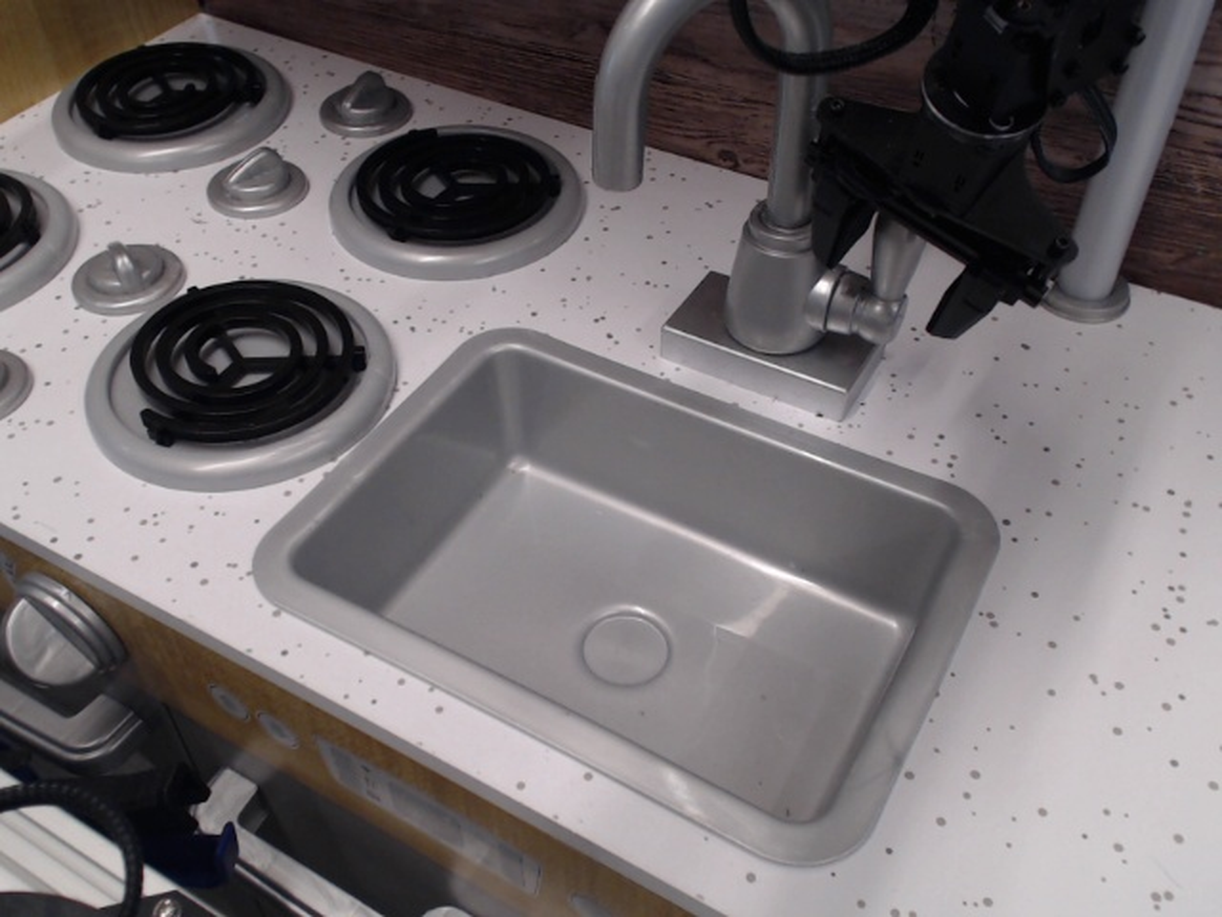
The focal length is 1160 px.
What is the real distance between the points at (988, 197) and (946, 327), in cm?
5.8
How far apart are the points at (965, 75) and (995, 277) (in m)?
0.079
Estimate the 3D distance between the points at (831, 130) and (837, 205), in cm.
2.7
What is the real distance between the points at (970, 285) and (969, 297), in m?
0.006
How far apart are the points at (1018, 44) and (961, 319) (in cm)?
12.4
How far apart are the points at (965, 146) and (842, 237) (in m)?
0.089
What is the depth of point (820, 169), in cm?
43.4
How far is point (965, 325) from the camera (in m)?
0.433
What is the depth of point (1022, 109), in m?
0.356
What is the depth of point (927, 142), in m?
0.380
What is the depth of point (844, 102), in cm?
41.4
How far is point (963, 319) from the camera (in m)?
0.430
